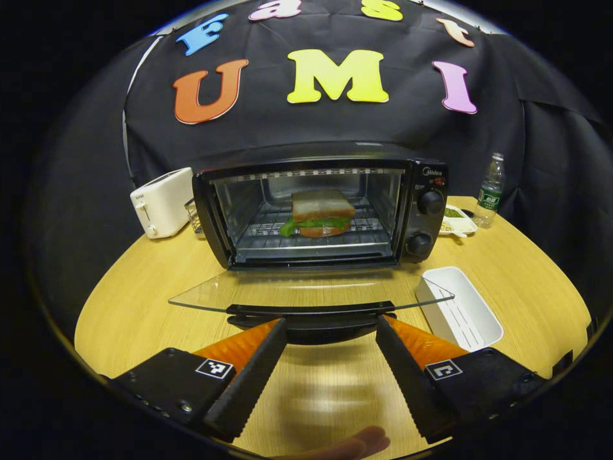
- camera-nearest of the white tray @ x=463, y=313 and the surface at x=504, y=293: The white tray @ x=463, y=313.
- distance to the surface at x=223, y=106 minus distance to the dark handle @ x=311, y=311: 36.8 cm.
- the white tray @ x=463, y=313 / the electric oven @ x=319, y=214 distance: 24.7 cm.
